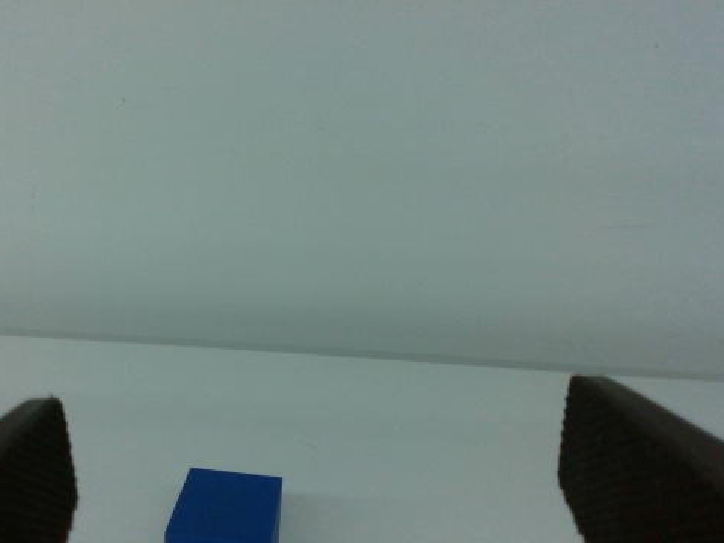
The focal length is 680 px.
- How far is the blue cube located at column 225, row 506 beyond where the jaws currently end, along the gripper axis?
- about 204 mm
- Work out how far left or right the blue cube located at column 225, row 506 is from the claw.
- 43 mm left
